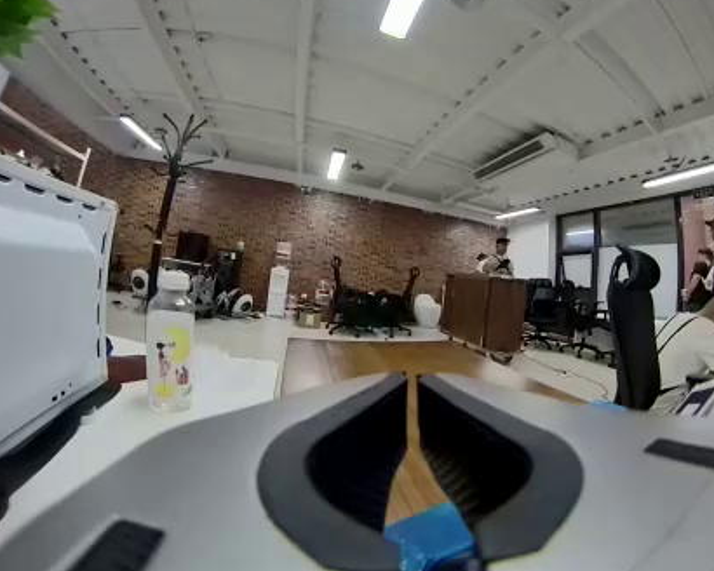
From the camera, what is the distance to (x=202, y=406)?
343mm

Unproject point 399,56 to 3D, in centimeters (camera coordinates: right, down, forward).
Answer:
(29.8, -200.0, 176.8)

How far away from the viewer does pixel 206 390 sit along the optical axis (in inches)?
15.09

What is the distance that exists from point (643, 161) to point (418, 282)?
4.51 m

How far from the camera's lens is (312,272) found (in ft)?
15.88

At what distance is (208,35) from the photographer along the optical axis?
5.484ft

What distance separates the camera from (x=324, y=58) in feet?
6.33

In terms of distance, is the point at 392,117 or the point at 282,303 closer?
the point at 392,117

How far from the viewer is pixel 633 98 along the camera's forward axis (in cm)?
121.0

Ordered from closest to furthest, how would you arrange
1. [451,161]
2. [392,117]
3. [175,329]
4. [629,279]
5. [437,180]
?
[175,329] < [629,279] < [392,117] < [451,161] < [437,180]

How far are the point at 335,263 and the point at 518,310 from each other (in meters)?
2.61

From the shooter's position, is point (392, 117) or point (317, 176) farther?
point (317, 176)

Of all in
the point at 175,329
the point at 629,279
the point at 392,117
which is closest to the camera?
the point at 175,329

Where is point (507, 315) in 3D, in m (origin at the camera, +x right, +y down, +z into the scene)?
(1.760, 0.408, 2.809)

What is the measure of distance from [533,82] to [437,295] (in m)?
4.26

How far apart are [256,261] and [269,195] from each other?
122.2 cm

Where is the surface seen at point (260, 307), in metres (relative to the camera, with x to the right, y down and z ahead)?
(-1.703, 0.402, 4.663)

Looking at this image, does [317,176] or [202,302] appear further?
[317,176]

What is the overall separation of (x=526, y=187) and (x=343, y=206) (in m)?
3.50

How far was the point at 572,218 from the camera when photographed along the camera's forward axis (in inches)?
161.86

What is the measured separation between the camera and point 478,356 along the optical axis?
79.0 centimetres

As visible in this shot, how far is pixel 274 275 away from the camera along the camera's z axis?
4462 mm

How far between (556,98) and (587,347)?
3308mm
